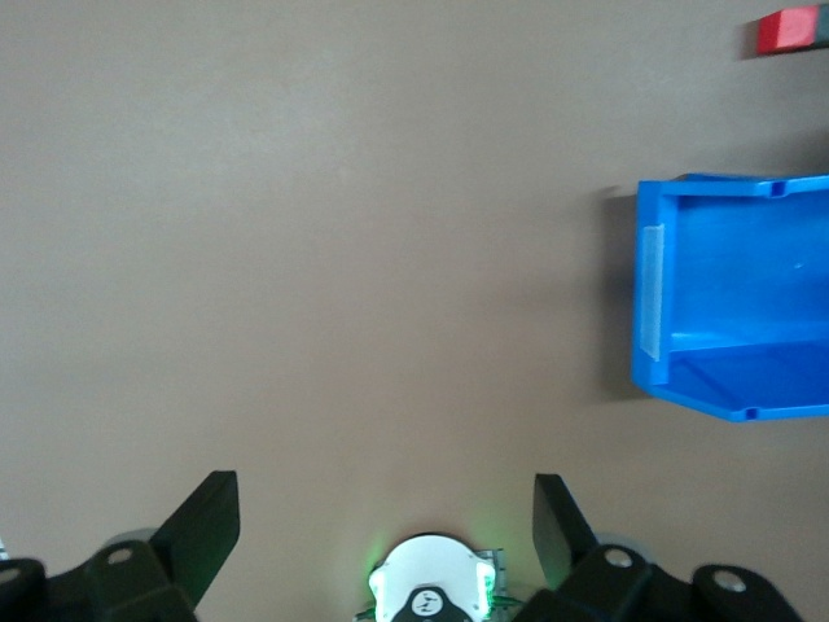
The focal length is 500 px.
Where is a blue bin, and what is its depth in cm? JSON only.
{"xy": [732, 249], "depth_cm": 58.3}
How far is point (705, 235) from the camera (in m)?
0.58
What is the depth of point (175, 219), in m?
0.59
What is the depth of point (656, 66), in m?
0.53
